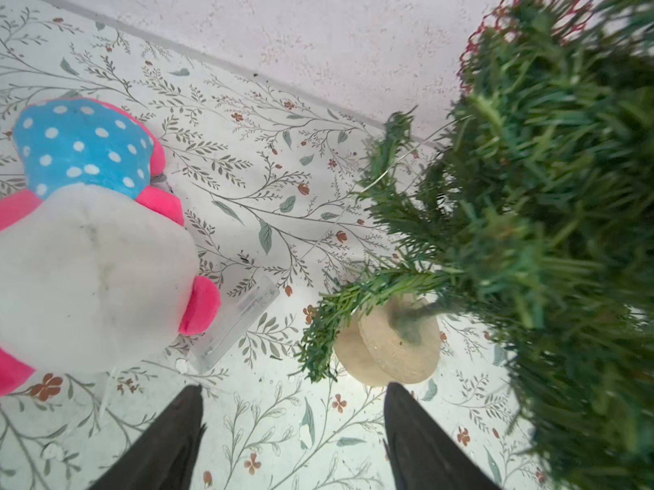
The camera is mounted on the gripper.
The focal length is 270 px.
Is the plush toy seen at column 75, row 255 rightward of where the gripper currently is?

No.

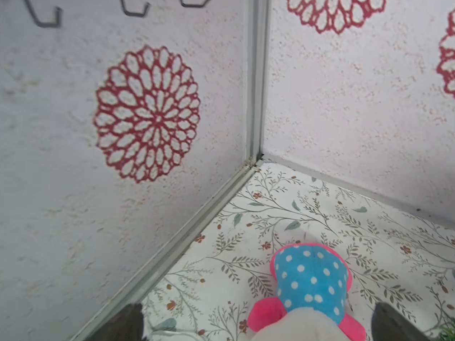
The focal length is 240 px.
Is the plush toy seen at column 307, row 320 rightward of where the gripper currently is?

Yes.

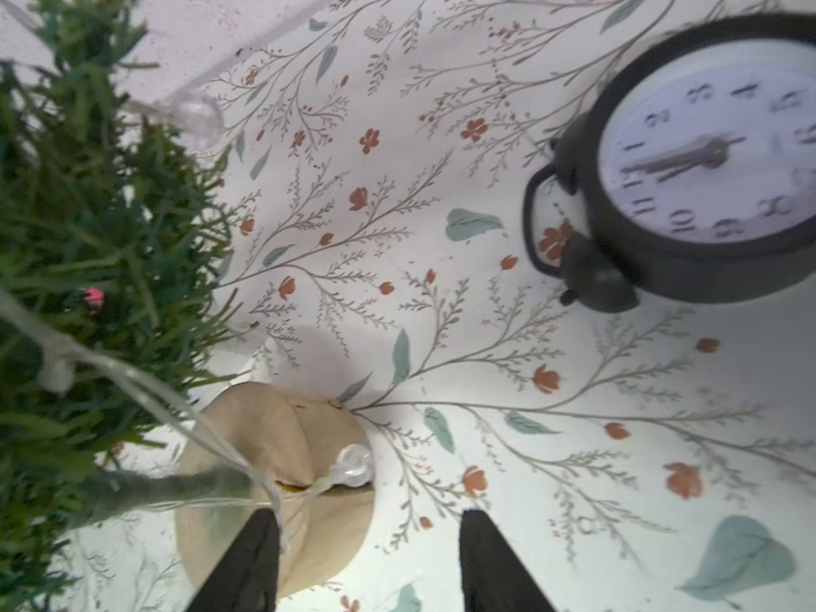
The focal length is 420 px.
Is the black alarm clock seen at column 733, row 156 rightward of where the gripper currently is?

Yes.

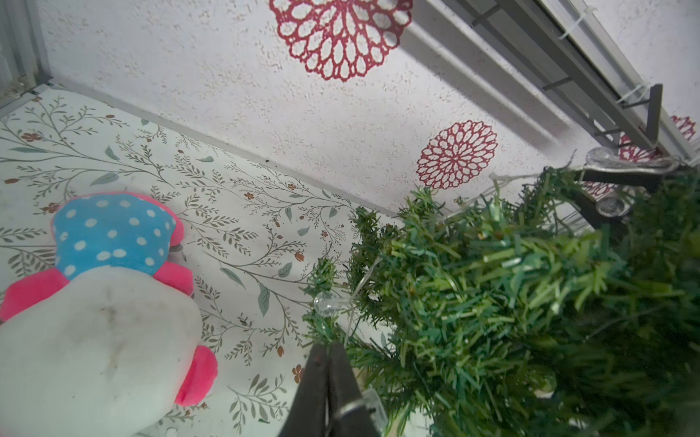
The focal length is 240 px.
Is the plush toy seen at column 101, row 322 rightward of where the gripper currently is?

No.

